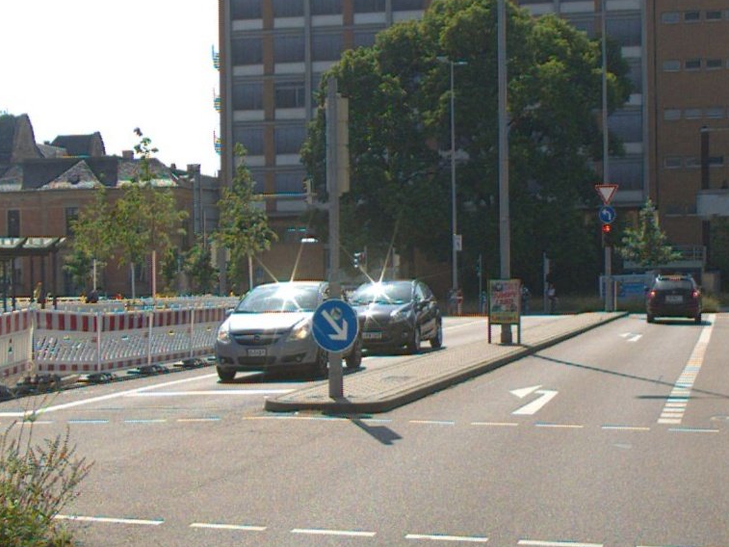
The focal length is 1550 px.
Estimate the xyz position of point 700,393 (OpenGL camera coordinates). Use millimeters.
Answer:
(4386, -1498, -20350)

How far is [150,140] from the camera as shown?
1797 inches

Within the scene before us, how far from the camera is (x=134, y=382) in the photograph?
80.7ft

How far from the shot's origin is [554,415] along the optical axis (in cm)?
1731

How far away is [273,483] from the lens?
1162 cm

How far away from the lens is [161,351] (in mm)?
28082

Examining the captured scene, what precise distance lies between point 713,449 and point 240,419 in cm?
532

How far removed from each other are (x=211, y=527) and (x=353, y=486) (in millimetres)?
2102

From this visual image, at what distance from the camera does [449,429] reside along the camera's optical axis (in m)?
15.8

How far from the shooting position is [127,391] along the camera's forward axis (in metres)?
22.3

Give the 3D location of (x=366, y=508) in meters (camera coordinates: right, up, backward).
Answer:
(0.01, -1.51, -10.42)

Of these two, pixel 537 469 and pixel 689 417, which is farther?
pixel 689 417

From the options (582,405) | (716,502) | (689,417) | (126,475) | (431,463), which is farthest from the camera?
(582,405)

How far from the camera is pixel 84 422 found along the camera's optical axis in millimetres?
17449

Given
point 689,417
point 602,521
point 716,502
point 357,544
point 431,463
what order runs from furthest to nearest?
point 689,417 > point 431,463 > point 716,502 > point 602,521 > point 357,544

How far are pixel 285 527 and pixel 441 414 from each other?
26.2 ft

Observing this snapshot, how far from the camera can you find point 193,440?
48.9 feet

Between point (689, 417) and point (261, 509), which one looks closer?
point (261, 509)

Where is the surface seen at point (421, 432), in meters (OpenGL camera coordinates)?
(0.56, -1.50, -15.39)

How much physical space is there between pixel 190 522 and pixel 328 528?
0.90 metres

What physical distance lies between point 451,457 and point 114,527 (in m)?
4.47

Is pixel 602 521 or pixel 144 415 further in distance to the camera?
pixel 144 415

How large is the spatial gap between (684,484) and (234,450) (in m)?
4.23
